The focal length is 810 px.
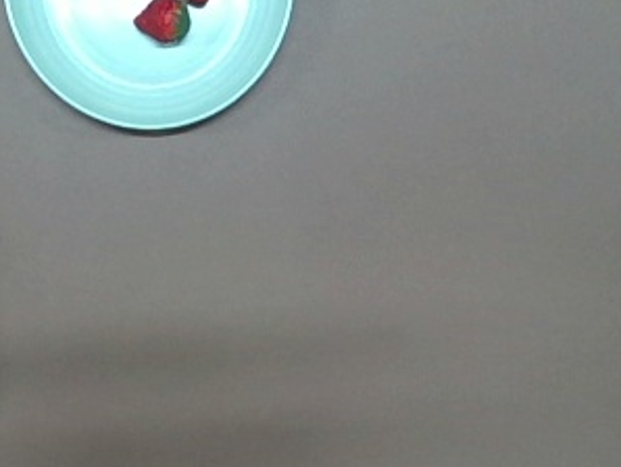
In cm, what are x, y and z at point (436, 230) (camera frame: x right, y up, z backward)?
(9.2, 0.1, -63.2)

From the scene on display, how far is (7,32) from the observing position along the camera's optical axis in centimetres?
56.1

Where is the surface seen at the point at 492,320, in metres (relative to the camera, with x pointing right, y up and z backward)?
(0.138, -0.068, -0.647)

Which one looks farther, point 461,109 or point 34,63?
point 461,109

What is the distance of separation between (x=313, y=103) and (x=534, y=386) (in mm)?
282

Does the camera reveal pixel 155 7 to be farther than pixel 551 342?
No

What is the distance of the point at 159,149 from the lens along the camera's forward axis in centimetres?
58.9

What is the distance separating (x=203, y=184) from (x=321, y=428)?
0.212m

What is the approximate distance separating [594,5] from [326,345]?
315 millimetres

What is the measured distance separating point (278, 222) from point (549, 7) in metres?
0.249

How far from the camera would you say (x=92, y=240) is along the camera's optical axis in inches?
23.10

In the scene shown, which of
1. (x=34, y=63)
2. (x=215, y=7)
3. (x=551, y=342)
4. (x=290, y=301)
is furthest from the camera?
(x=551, y=342)

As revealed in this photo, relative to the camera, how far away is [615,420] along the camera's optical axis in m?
0.675

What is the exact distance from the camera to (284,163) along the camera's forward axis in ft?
1.988

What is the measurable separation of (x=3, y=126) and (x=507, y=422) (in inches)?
17.72

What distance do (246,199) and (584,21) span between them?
27.6 centimetres

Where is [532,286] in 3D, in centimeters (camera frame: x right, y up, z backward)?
(16.7, -4.2, -65.0)

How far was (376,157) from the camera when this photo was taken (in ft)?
2.026

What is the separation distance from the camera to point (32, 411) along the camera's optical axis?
1.943 ft

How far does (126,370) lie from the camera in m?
0.601

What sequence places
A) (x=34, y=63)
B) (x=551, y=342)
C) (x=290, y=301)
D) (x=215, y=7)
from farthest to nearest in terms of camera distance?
1. (x=551, y=342)
2. (x=290, y=301)
3. (x=215, y=7)
4. (x=34, y=63)

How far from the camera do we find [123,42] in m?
0.570

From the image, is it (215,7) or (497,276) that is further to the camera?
(497,276)
